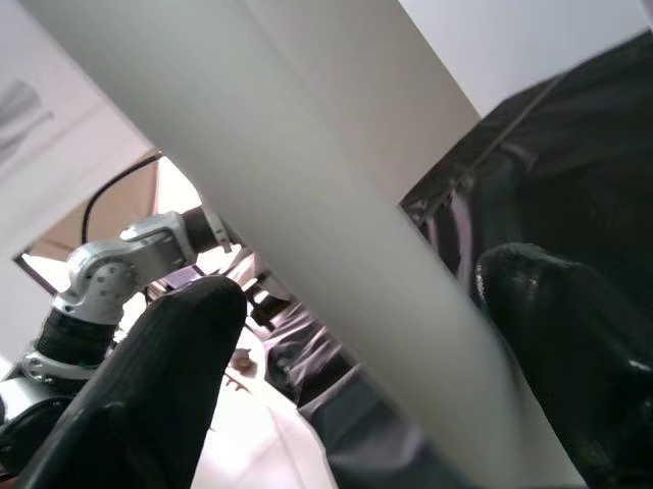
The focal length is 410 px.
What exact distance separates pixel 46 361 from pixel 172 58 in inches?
12.78

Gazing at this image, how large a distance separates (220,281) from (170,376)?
3.0cm

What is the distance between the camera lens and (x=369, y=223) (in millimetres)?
74

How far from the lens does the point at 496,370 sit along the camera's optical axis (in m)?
0.083

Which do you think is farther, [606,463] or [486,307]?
[486,307]

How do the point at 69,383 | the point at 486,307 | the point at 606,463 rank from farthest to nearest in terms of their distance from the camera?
the point at 69,383
the point at 486,307
the point at 606,463

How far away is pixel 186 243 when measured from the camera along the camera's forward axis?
1.126ft

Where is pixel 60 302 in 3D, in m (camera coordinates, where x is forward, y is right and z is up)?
(0.310, -0.200, -0.047)

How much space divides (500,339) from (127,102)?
0.084 meters

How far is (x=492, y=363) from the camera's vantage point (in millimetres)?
83

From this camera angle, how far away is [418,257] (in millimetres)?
81

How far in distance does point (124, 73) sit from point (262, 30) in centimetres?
2.4

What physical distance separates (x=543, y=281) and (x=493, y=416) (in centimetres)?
3.0

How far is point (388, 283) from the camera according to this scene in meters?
0.075

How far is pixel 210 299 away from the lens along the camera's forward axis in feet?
0.274

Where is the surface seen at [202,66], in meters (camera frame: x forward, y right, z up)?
(0.063, -0.019, 0.027)

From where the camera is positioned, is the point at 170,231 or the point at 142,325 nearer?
the point at 142,325

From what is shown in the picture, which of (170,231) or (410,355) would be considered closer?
(410,355)

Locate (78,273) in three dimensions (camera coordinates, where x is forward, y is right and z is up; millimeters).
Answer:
(306, -185, -25)

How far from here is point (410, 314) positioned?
77mm

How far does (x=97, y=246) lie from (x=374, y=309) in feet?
1.001

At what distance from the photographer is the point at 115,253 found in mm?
315

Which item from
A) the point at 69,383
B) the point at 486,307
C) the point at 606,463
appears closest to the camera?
the point at 606,463
